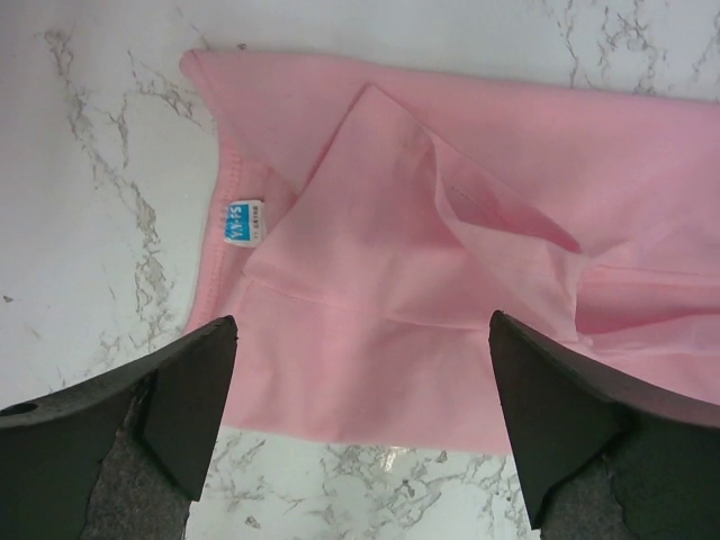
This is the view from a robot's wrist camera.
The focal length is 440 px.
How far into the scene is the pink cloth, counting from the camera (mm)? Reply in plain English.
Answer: Estimated at 252mm.
